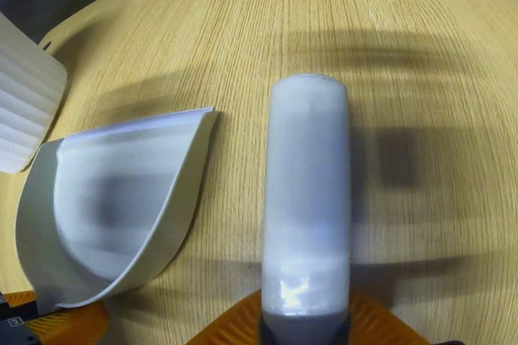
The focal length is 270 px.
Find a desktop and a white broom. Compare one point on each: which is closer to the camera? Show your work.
Desktop: pixel (494, 163), depth ≈ 13.7 cm
White broom: pixel (307, 196), depth ≈ 10.6 cm
Compare the depths: 10.6 < 13.7
Answer: white broom
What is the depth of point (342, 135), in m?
0.113
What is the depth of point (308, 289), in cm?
10.1
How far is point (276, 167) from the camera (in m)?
0.112
